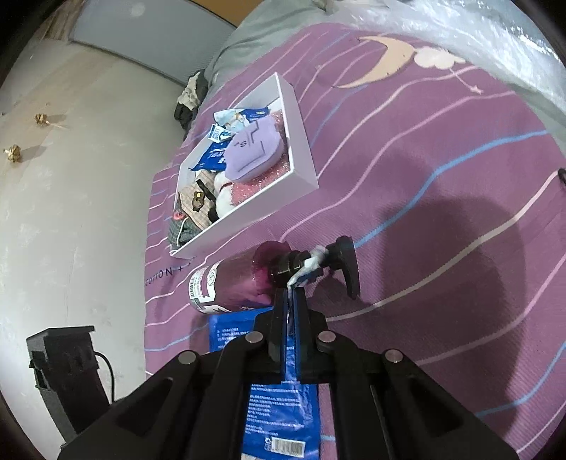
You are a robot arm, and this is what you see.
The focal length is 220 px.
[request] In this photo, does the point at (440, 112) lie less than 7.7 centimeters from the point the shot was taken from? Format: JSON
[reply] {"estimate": false}
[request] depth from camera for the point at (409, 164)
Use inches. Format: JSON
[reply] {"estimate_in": 4.5}
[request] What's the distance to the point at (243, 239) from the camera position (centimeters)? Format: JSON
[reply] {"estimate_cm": 24.2}
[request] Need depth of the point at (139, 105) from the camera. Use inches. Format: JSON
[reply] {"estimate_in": 25.5}
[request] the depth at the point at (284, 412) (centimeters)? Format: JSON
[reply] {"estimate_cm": 12.1}
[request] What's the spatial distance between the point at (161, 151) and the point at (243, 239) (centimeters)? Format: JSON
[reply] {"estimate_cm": 72.1}
